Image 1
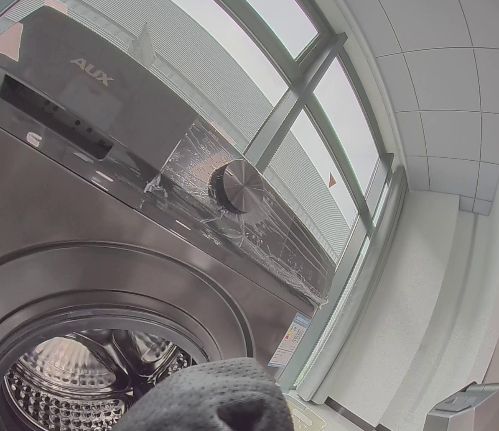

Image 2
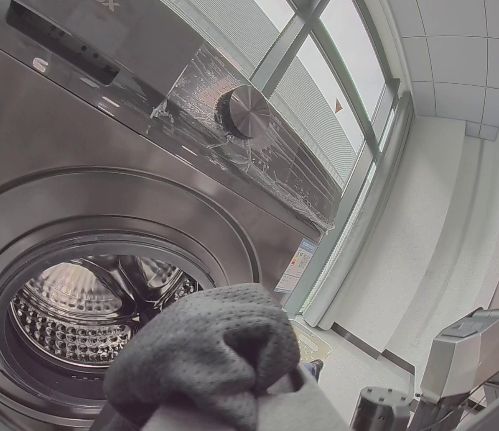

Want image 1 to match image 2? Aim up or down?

Down

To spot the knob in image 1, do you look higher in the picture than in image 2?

No

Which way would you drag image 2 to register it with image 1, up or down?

Down

